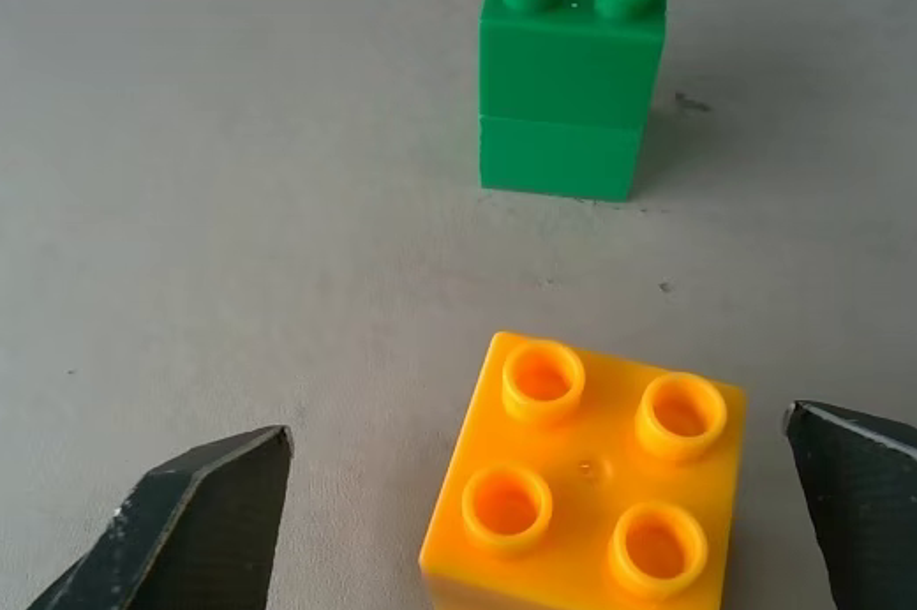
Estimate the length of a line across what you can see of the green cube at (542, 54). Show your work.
Actual span ~ 3.2 cm
Edges: (480, 54), (658, 54)
Span in the image = 658 - 480 = 178 px
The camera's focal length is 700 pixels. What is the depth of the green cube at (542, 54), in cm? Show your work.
Distance = focal length * actual span / span in the image = 700 * 3.2 / 178 = 12.6 cm
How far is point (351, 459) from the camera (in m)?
0.125
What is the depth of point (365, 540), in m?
0.118
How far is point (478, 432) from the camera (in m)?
0.092
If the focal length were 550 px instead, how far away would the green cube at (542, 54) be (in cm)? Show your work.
Distance = focal length * actual span / span in the image = 550 * 3.2 / 178 = 9.9 cm
